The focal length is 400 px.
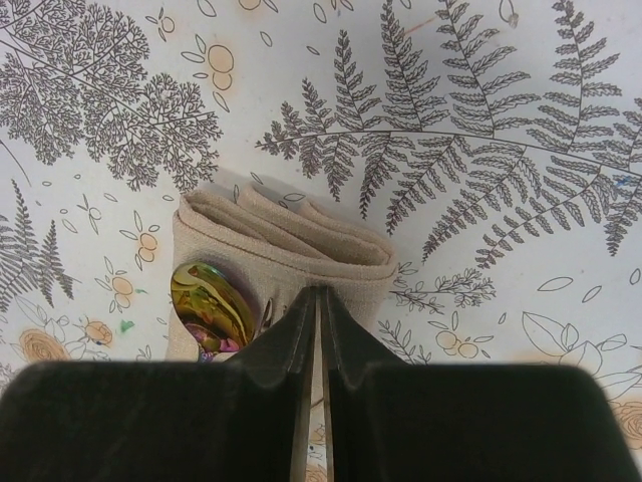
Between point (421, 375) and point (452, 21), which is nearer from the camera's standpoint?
point (421, 375)

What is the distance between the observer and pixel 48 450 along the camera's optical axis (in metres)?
0.030

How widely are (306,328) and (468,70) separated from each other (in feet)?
0.329

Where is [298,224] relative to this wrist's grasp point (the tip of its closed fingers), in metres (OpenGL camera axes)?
(-0.008, 0.028, -0.009)

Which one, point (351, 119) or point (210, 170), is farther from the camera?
point (210, 170)

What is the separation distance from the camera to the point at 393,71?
0.137 metres

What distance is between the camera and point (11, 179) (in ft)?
0.669

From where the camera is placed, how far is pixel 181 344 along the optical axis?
0.202 m

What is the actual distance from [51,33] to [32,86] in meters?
0.028

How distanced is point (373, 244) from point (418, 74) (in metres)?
0.064

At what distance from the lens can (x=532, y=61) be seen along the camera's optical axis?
126 mm

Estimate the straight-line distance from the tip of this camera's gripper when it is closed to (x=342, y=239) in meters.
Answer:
0.025

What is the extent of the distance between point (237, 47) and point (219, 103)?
0.023 m

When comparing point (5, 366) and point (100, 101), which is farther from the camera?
point (5, 366)

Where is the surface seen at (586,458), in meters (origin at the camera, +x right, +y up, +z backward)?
(0.020, -0.016, -0.029)

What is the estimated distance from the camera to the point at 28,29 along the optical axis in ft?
0.550

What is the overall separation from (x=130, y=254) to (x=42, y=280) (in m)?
0.072

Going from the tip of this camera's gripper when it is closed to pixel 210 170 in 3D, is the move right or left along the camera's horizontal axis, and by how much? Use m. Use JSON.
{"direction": "left", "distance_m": 0.047}

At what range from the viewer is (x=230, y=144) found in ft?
0.538

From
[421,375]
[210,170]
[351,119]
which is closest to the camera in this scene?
[421,375]

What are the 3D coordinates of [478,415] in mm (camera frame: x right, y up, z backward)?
(13, -13, -31)

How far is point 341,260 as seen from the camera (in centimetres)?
15.9

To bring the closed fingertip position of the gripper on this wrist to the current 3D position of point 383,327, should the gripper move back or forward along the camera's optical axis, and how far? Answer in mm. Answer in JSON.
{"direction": "forward", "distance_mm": 31}

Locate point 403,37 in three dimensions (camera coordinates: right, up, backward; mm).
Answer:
(28, 70, -132)

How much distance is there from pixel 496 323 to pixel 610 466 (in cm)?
14.7

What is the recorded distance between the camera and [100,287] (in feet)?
0.715

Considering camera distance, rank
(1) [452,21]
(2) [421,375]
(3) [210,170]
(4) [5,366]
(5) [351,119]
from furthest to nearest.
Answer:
(4) [5,366] → (3) [210,170] → (5) [351,119] → (1) [452,21] → (2) [421,375]
